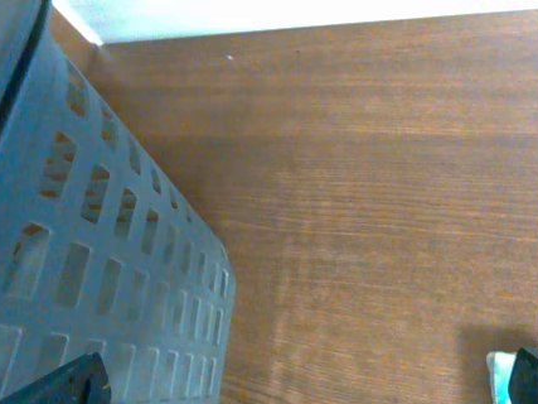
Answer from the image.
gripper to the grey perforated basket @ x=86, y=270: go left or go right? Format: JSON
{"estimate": "left"}
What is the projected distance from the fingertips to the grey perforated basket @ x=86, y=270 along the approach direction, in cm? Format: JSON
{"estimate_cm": 7.1}
